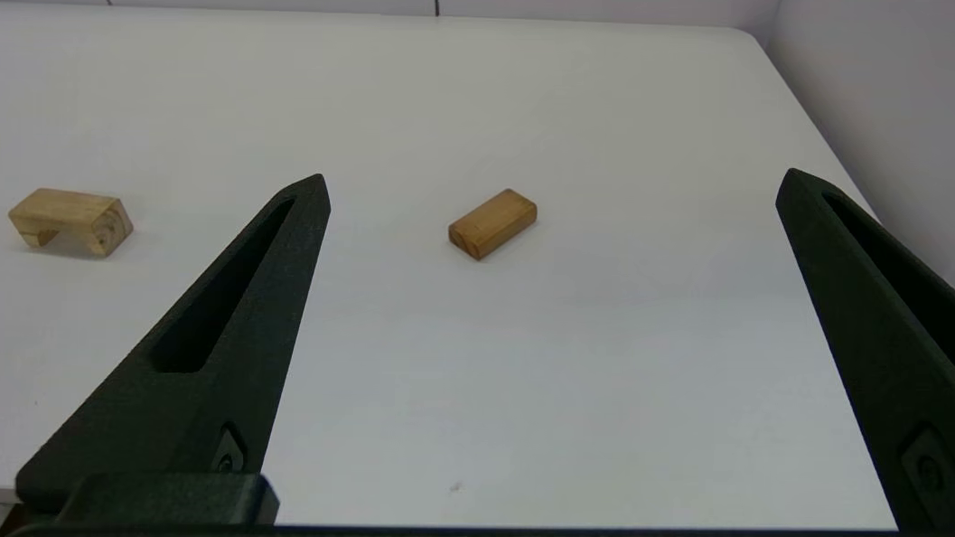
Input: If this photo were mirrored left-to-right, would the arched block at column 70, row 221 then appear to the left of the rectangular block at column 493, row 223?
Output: no
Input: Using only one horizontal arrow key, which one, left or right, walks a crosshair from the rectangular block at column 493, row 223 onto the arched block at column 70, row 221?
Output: left
